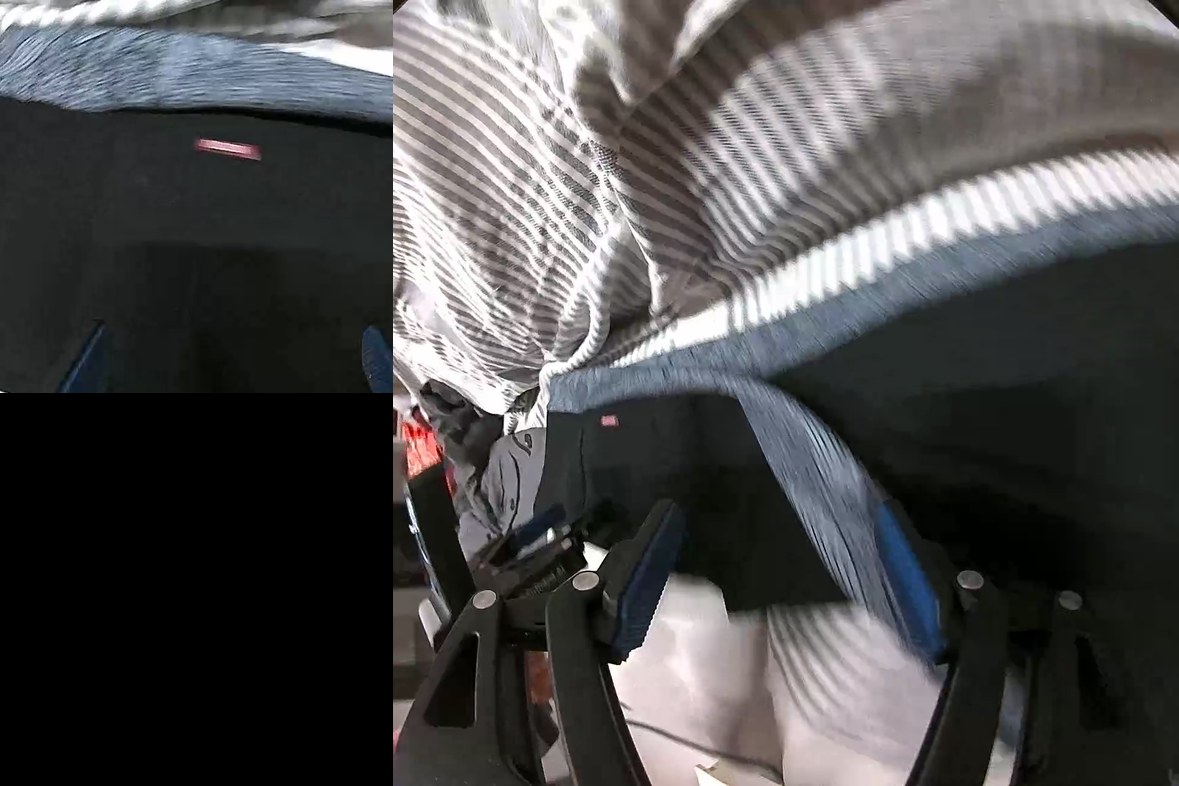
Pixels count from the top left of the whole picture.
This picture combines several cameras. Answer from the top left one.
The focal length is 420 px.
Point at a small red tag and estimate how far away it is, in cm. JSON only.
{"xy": [226, 150], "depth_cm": 18.0}
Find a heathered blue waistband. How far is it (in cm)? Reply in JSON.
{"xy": [205, 70], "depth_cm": 19.1}
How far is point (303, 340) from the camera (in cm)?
15.6
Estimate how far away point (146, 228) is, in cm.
16.9
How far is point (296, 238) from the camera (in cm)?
16.6
